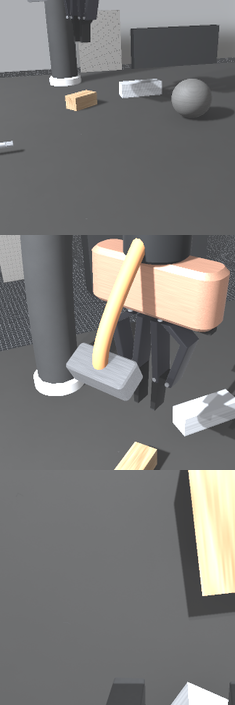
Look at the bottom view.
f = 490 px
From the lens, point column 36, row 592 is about 24 cm away.
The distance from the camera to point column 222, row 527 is 19 cm.
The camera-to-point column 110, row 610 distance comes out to 24 cm.
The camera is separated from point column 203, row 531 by 19 cm.
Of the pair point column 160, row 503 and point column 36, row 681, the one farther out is point column 36, row 681.
